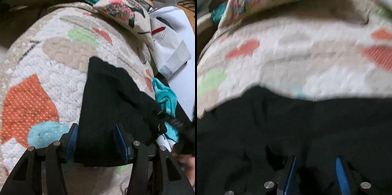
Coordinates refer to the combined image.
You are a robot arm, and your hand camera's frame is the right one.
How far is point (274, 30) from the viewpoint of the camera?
33.2 cm

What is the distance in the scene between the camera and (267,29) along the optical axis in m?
0.34

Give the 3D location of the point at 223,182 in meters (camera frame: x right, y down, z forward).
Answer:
(-0.093, 0.096, 0.125)

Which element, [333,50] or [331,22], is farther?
[331,22]

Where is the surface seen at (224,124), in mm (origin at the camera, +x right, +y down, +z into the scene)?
(-101, 34, 175)

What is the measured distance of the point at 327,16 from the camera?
1.085 ft

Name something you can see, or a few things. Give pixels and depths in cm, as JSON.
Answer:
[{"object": "pants", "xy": [339, 123], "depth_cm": 14.5}]

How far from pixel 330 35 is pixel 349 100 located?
0.20 metres

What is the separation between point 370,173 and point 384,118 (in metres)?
0.07

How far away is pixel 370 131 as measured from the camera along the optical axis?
0.428 ft

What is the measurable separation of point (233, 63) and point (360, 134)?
288 mm

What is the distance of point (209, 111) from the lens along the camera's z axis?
20.1 cm

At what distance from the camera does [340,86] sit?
0.679 ft

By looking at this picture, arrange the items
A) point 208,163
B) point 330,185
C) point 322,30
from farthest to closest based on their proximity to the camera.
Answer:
1. point 322,30
2. point 208,163
3. point 330,185

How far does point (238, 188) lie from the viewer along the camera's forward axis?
0.12m

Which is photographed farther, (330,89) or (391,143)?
(330,89)

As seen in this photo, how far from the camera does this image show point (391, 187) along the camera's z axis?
0.272 ft

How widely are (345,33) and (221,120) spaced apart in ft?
1.03
